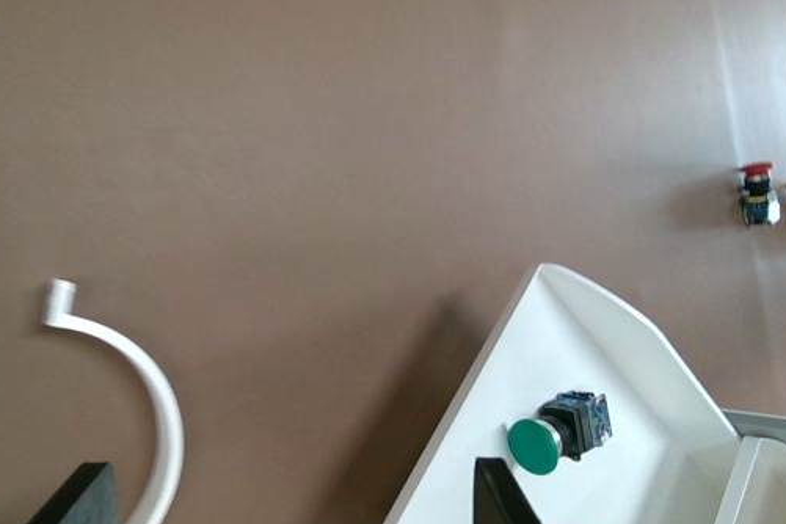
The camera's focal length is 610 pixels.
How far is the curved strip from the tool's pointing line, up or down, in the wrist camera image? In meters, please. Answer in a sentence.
The up/down move of the end effector in its own frame that lines it up with the curved strip is 0.112 m down.
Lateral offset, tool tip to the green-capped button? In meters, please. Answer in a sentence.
Laterally, the green-capped button lies away from the gripper tips by 0.143 m right.
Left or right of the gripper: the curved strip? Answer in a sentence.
Aligning the TCP with the curved strip requires a shift to the left.
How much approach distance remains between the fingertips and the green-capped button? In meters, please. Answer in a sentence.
Counting only the direction the gripper points, the green-capped button is ahead of the jaw tips by 0.233 m.
